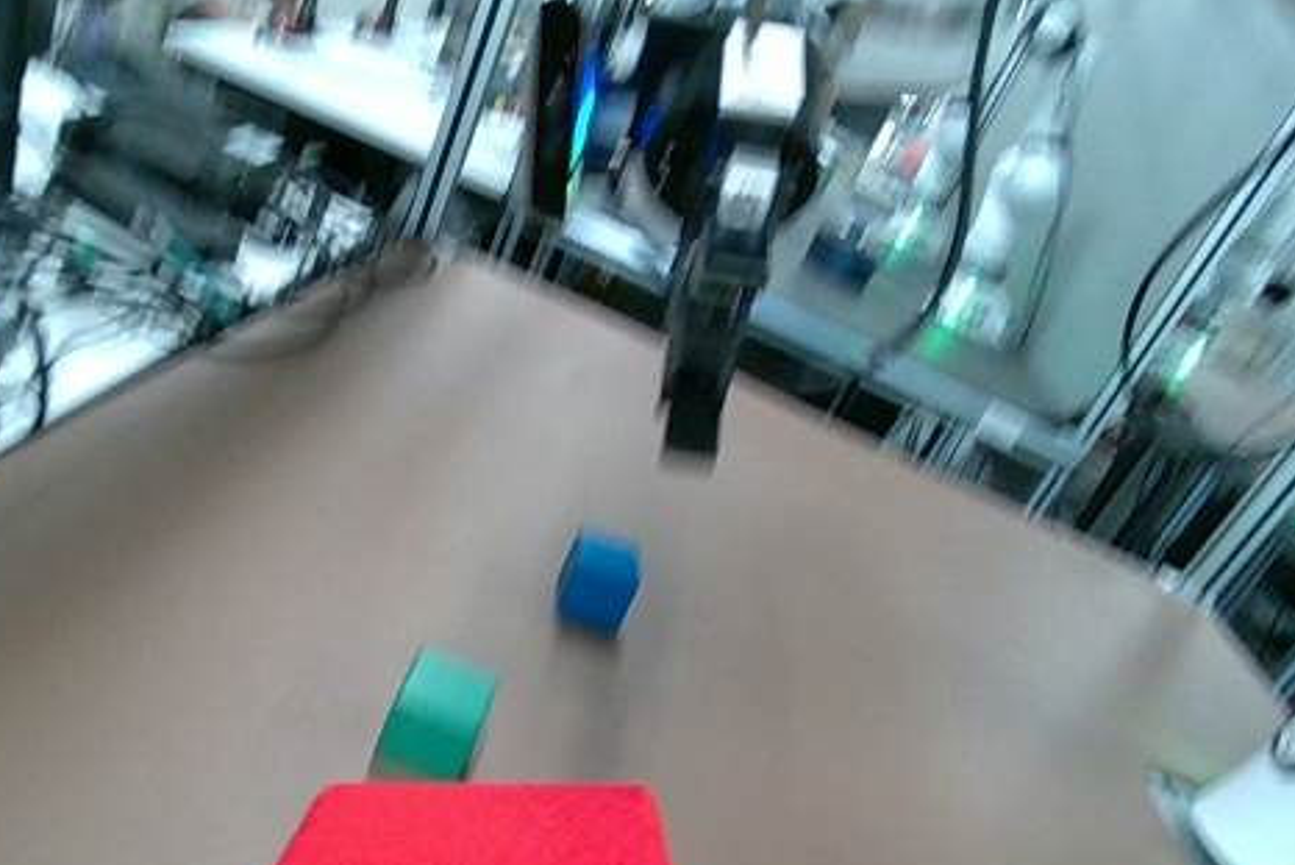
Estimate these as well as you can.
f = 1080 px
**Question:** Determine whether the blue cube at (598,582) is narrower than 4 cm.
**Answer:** no

